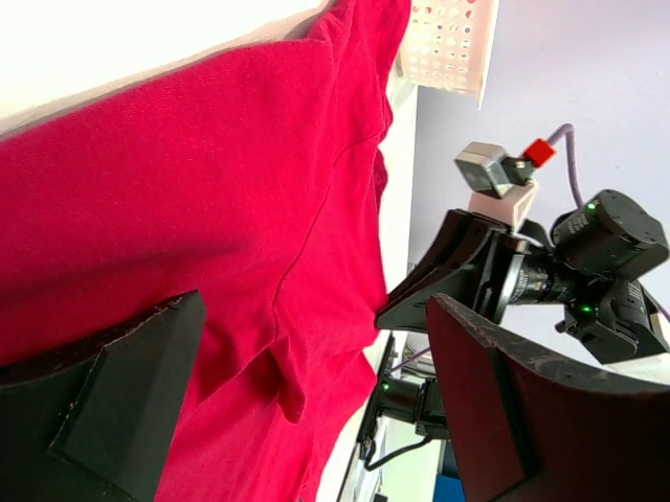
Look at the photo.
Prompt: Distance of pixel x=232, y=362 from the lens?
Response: In camera coordinates, pixel x=232, y=362 has a depth of 17.4 centimeters.

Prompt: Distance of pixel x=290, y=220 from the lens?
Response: In camera coordinates, pixel x=290, y=220 has a depth of 21.2 centimeters.

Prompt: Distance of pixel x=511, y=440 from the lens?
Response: In camera coordinates, pixel x=511, y=440 has a depth of 8.0 centimeters.

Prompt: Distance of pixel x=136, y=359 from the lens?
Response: In camera coordinates, pixel x=136, y=359 has a depth of 10.2 centimeters.

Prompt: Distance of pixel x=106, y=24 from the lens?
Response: In camera coordinates, pixel x=106, y=24 has a depth of 10.0 centimeters.

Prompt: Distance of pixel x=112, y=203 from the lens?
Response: In camera coordinates, pixel x=112, y=203 has a depth of 11.2 centimeters.

